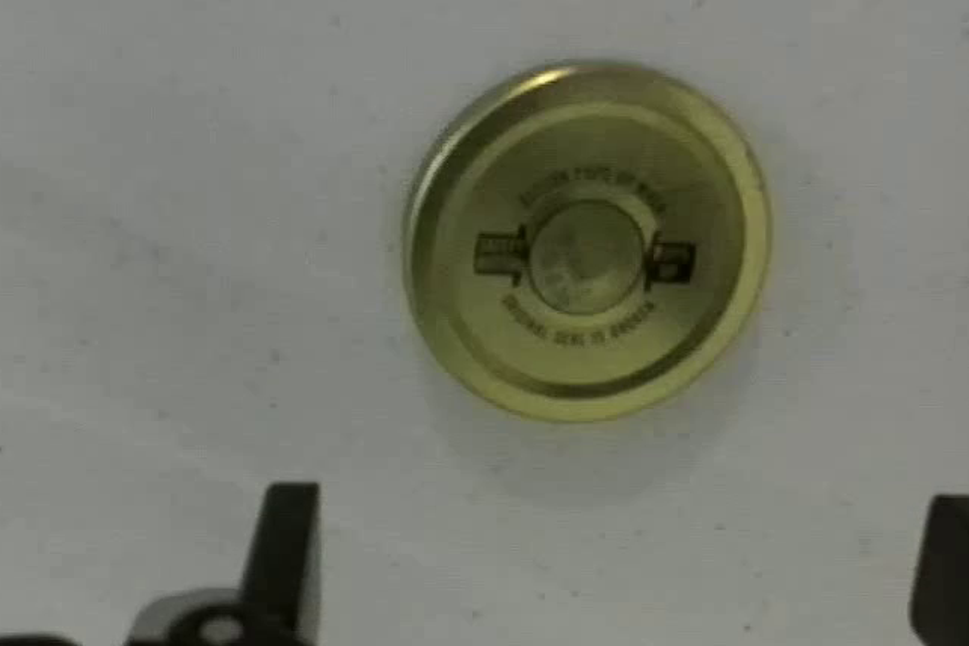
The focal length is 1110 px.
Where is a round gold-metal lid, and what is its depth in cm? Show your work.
Position in the image: (587, 236)
Opposite edges: (408, 241), (769, 241)
Span in the image = 769 - 408 = 361 px
True span ≈ 6.6 cm
Depth = focal length · true span / span in the image = 1110 · 6.6 / 361 = 20.3 cm
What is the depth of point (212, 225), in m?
0.21
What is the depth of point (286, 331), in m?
0.22
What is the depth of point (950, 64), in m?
0.20
